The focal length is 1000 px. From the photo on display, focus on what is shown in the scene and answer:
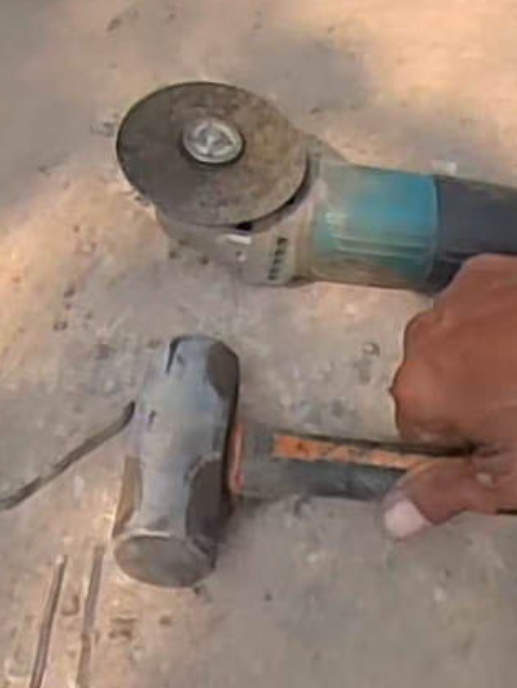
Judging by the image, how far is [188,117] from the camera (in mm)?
507

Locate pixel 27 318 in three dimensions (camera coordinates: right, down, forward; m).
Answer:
(-0.126, -0.014, 0.540)

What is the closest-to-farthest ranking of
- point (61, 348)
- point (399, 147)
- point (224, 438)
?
point (224, 438) → point (61, 348) → point (399, 147)

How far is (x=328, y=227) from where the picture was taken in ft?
1.673

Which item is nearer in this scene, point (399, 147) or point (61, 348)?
point (61, 348)

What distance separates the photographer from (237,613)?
486 mm

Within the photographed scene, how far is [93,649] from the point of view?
1.548ft

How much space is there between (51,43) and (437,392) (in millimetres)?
371

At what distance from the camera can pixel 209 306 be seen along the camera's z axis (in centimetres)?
55.4

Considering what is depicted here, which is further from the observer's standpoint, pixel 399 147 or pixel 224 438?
pixel 399 147

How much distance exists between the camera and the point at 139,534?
1.401 feet

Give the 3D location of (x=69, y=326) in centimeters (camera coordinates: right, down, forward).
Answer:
(-10.2, -1.0, 54.0)

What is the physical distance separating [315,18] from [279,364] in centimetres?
26.2

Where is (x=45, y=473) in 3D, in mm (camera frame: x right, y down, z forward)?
(-105, 62, 500)

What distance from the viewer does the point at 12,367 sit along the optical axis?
52.6cm

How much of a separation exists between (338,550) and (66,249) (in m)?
0.218

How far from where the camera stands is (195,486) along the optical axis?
44.0 centimetres

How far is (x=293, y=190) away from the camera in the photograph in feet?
1.624

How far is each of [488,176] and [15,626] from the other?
1.218 feet

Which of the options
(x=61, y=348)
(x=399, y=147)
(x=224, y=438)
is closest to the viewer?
(x=224, y=438)

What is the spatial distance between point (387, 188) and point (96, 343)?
0.176 m

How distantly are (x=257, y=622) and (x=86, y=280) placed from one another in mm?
199
